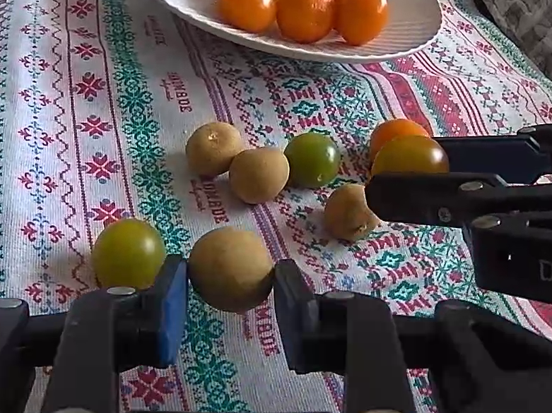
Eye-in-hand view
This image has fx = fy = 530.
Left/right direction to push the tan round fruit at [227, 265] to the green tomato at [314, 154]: right.
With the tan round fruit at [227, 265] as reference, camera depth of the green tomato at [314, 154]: farther.
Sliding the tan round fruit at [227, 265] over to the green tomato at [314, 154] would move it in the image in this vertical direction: up.
